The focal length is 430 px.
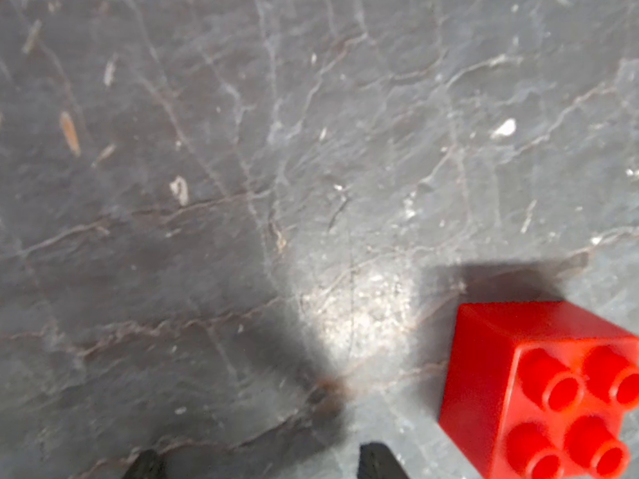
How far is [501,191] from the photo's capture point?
10.5 cm

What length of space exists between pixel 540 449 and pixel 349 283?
49mm

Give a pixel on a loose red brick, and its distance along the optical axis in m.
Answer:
(538, 395), 0.093 m

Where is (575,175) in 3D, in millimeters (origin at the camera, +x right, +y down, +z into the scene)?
(59, -14, 110)

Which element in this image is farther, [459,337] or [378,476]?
[459,337]

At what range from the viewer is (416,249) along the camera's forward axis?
101 millimetres

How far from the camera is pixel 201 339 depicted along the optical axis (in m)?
0.09

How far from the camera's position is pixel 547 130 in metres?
0.10

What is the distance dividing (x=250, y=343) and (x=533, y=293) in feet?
0.23

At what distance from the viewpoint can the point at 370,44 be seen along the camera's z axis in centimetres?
8.6

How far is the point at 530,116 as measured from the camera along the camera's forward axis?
0.10 m

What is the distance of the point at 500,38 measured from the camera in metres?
0.10

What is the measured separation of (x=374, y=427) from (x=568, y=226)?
6.6 cm

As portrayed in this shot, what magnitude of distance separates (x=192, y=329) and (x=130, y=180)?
32 mm

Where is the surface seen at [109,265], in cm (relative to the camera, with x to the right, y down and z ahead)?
(-4.1, 0.5, 7.9)

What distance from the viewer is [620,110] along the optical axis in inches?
4.33

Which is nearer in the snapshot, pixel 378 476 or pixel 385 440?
pixel 378 476
